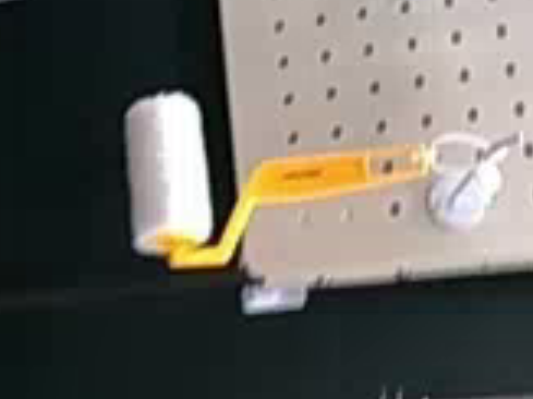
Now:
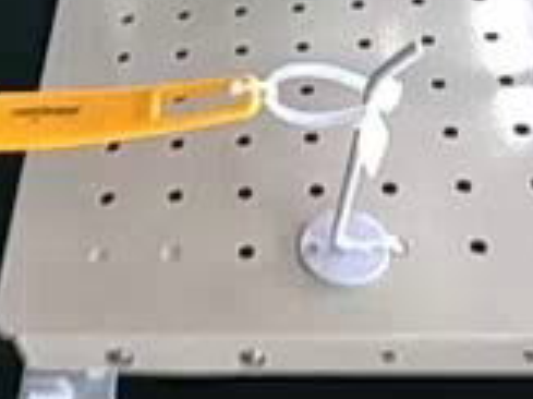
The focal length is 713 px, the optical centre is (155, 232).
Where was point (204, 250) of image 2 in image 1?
[368, 213]
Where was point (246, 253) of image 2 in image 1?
[394, 211]
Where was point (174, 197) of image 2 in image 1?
hidden
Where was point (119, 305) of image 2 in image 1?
[323, 252]
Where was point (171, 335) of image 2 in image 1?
[358, 268]
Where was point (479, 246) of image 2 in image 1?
out of view
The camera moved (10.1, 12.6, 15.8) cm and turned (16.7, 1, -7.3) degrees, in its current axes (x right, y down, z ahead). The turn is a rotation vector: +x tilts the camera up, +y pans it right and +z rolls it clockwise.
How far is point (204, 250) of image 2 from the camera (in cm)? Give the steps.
Same point in image 1: (368, 213)
Lens distortion: small
Without the rotation = (368, 213) rotated by (-16.7, -1, 7.3) degrees = (350, 452)
Shift in y = 452 - 250 = 202 px
Pixels from centre = 452 - 232 = 220 px
Depth = (focal length · move down - pixels from centre · move ahead) / shift = (713 · 12.6 - 220 · 15.8) / 202 = (8983.8 - 3476) / 202 = 5507.8 / 202 = 27.3 cm
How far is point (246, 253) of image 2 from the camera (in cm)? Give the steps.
Same point in image 1: (394, 211)
Lens distortion: small
Without the rotation = (394, 211) rotated by (-16.7, -1, 7.3) degrees = (377, 454)
Shift in y = 454 - 253 = 201 px
Pixels from centre = 454 - 232 = 222 px
Depth = (focal length · move down - pixels from centre · move ahead) / shift = (713 · 12.6 - 222 · 15.8) / 201 = (8983.8 - 3507.6) / 201 = 5476.2 / 201 = 27.2 cm
